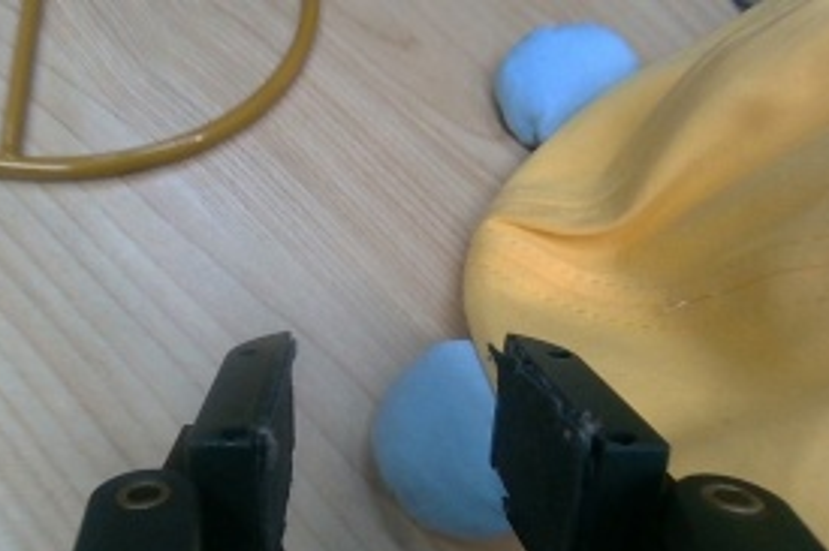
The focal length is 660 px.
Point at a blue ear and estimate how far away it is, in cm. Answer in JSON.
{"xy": [432, 429], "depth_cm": 14.0}
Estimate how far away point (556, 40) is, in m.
0.196
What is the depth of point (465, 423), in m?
0.138
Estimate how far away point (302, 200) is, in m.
0.178
